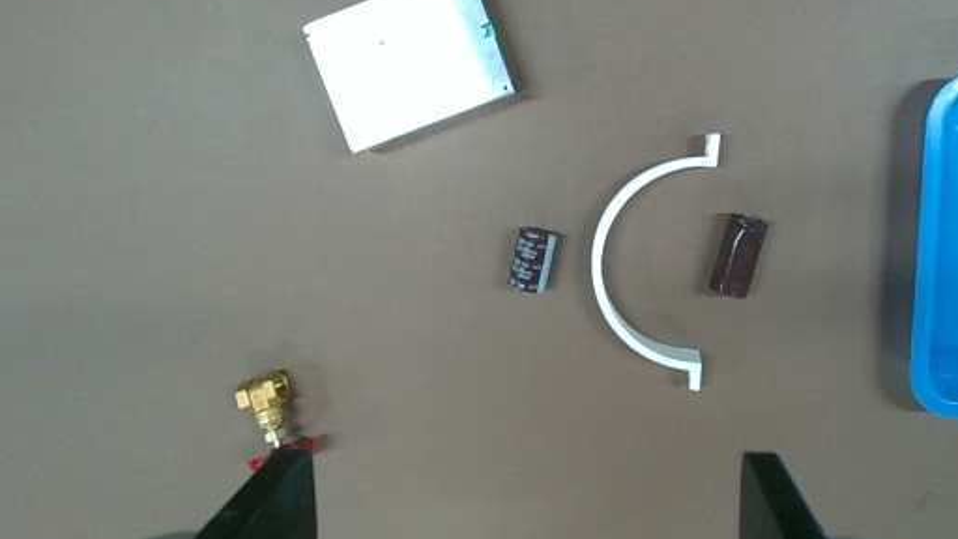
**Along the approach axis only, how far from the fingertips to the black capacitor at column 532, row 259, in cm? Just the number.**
39.2

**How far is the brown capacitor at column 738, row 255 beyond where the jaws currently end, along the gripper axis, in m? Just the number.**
0.389

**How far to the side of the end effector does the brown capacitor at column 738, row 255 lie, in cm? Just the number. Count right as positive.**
13.5

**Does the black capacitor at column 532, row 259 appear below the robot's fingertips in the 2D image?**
no

